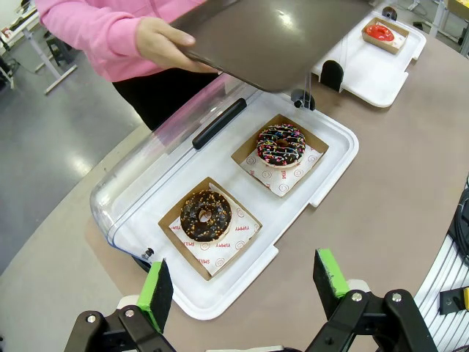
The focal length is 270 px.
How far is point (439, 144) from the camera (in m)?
0.48
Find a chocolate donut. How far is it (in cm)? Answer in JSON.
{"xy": [206, 202], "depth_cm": 46.7}
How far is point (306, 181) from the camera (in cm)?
47.8
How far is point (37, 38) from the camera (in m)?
3.18
